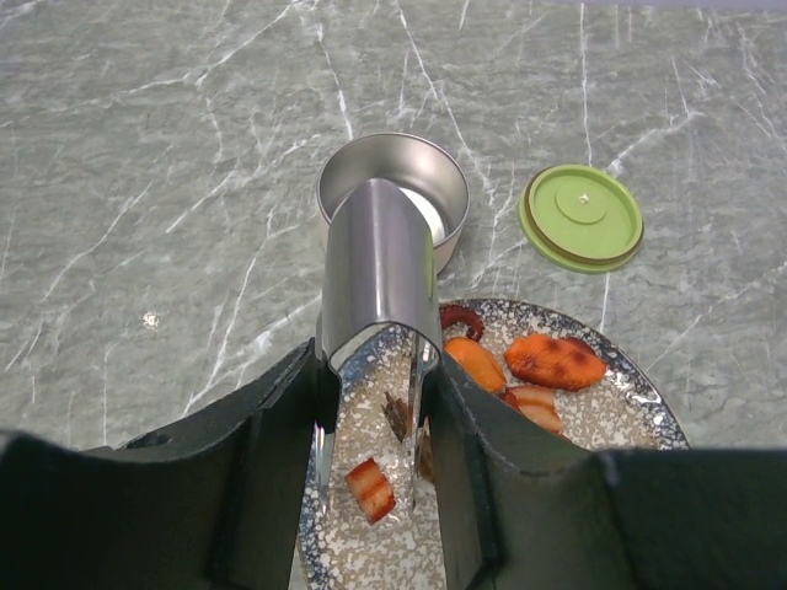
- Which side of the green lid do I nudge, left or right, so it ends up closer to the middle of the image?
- Right
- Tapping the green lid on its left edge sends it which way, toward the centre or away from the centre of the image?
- Away from the centre
